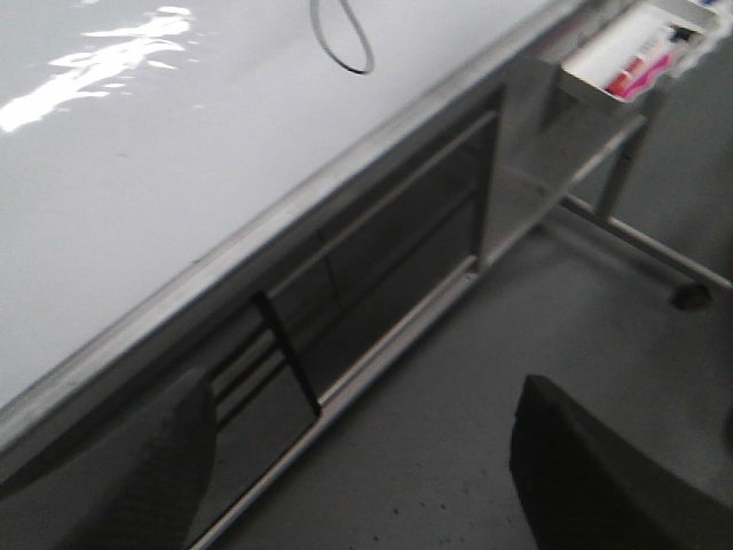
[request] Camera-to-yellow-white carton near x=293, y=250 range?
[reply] I can't answer that: there isn't a yellow-white carton in the photo.
